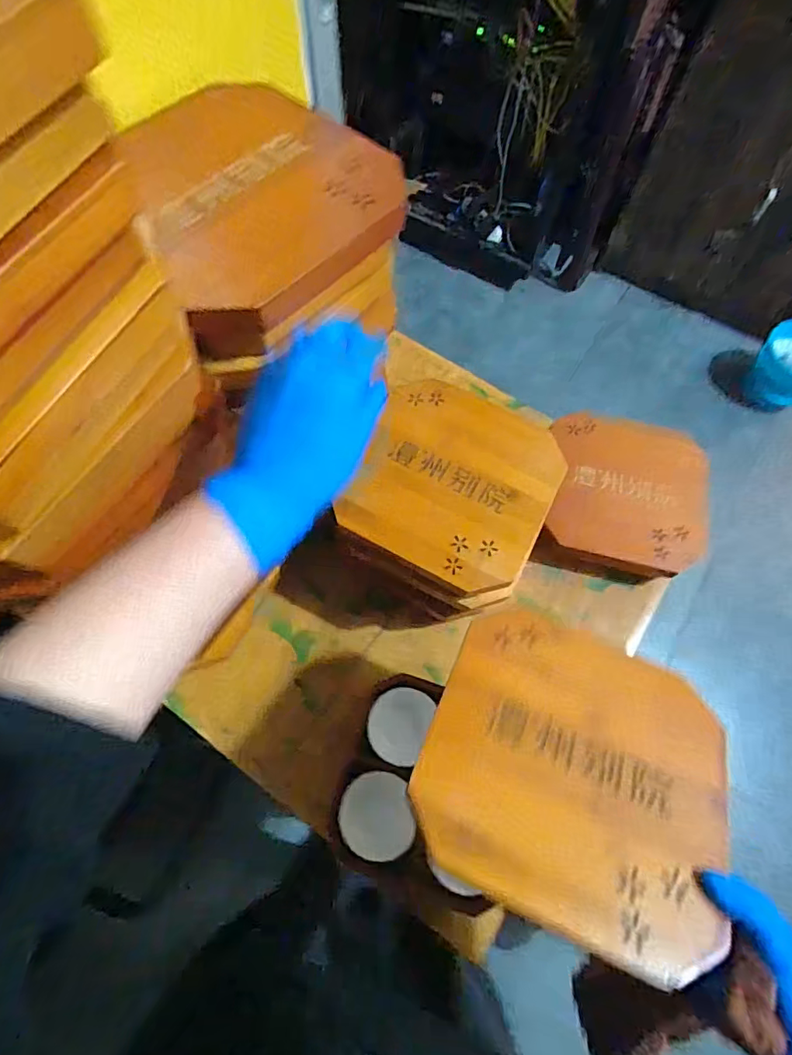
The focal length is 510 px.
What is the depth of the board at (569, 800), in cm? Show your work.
Edges: (409, 783), (730, 926)
Physical size ~ 27.0 cm
Size in the image = sqrt((730 - 409)**2 + (926 - 783)**2) = 351 px
Distance from the camera = focal length * physical size / size in the image = 510 * 27.0 / 351 = 39.2 cm
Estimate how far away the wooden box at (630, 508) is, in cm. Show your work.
Edges: (536, 542), (707, 541)
Physical size ~ 23.7 cm
Size in the image = sqrt((707 - 536)**2 + (542 - 541)**2) = 171 px
Distance from the camera = focal length * physical size / size in the image = 510 * 23.7 / 171 = 70.7 cm
